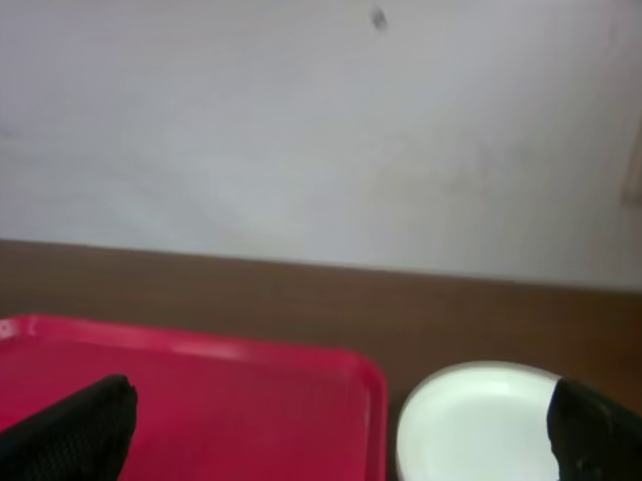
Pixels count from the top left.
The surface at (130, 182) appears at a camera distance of 0.651 metres.
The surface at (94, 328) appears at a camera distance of 0.458 metres.
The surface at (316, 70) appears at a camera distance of 0.563 metres.
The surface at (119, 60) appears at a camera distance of 0.590 metres.
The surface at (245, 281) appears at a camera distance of 0.603 metres.
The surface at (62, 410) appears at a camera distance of 0.075 metres.
